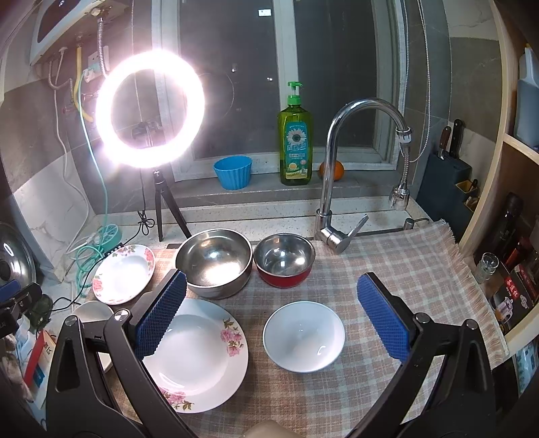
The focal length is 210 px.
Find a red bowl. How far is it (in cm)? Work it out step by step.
Pixel: (284, 260)
Edges: (254, 250), (311, 269)
Size in the image = √((311 − 254)² + (269 − 250)²) = 60 px
Real size ≈ 10.9 cm
Depth = focal length × real size ÷ size in the image = 210 × 10.9 ÷ 60 = 38.1 cm
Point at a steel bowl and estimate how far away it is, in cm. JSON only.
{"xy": [216, 266], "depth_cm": 38.3}
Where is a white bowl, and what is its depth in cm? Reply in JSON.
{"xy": [304, 336], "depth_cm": 27.0}
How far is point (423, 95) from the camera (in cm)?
42.5
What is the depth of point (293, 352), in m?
0.23
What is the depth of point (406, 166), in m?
0.38
